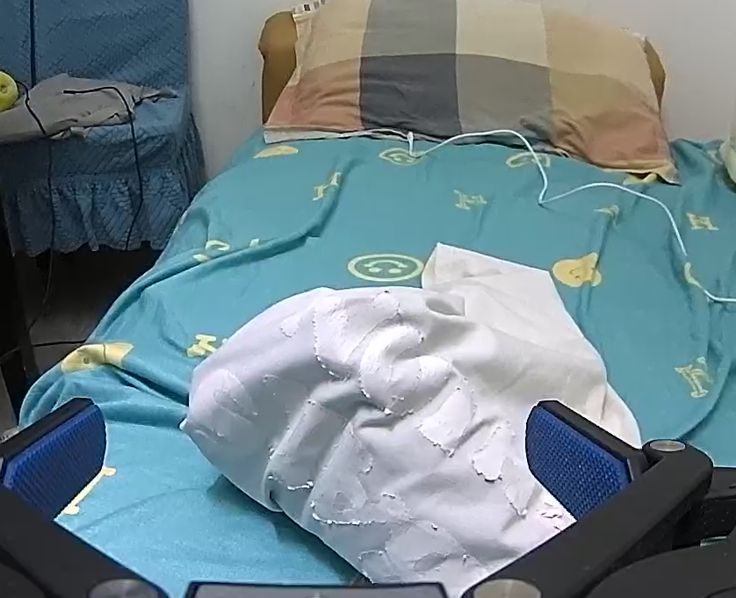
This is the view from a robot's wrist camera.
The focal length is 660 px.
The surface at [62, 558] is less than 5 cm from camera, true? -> No.
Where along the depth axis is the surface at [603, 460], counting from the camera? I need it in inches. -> 4.2 in.
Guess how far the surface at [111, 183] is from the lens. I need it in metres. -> 1.071 m.
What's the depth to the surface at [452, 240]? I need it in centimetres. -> 72.3 cm.
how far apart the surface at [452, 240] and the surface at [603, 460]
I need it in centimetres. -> 62.5 cm.
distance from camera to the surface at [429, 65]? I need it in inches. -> 43.5 in.
